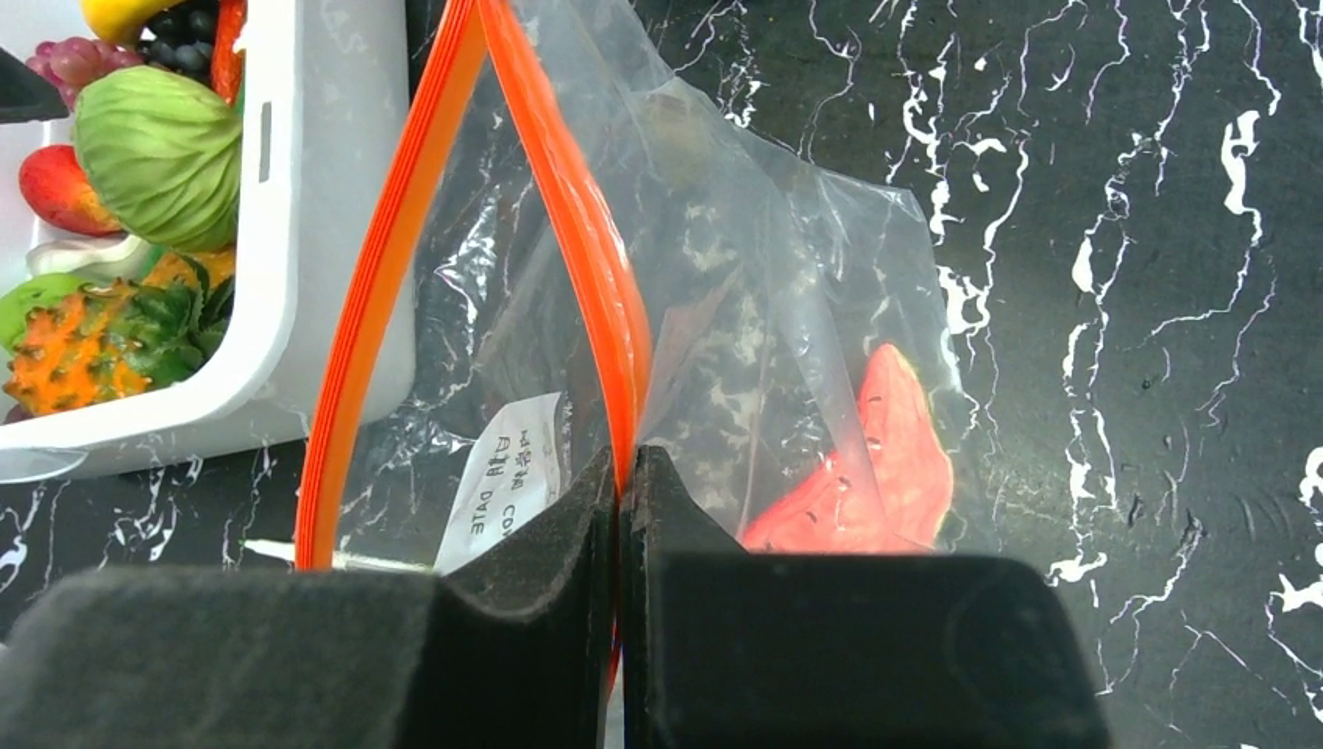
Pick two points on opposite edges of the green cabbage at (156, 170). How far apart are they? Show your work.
Physical span ≈ 9.2 cm
Endpoints: (154, 243), (159, 70)
Span in pixels = √((159 - 154)² + (243 - 70)²) = 173 px
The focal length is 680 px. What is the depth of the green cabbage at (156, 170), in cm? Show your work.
Distance = focal length × physical span / span in pixels = 680 × 9.2 / 173 = 36.2 cm
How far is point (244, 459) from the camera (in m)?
0.41
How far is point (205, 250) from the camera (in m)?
0.39
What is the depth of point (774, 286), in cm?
35.8
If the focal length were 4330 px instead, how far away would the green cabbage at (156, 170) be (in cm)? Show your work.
Distance = focal length × physical span / span in pixels = 4330 × 9.2 / 173 = 230.3 cm
